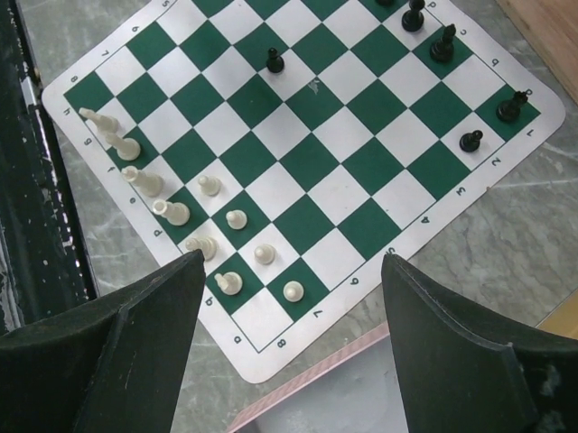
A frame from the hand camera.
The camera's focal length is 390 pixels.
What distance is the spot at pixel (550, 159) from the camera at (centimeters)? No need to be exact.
About 30 cm from the camera.
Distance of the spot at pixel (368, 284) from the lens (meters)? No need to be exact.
Roughly 0.30 m.
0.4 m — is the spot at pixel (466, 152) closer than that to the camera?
yes
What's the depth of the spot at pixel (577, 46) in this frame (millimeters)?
That's 299 mm.
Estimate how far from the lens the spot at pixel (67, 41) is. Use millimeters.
The spot at pixel (67, 41) sits about 383 mm away.
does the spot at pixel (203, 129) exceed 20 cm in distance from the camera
yes
